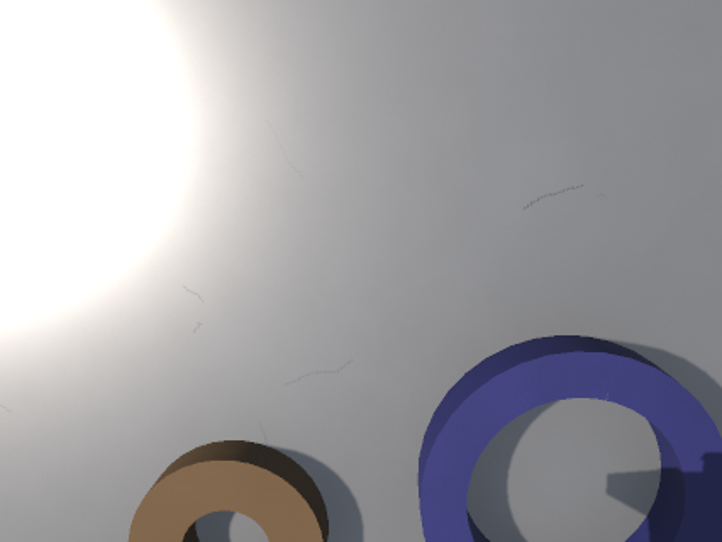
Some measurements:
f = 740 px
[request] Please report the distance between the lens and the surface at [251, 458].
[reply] In this image, the depth of the surface at [251, 458] is roughly 0.260 metres.
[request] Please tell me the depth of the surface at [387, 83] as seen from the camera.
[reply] Measured from the camera, the surface at [387, 83] is 0.254 metres away.
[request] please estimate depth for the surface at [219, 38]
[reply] The camera sees the surface at [219, 38] at a depth of 0.254 metres.
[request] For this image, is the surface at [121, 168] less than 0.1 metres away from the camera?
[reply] No
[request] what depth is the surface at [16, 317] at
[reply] Along the camera's viewing axis, the surface at [16, 317] is 0.272 metres out.
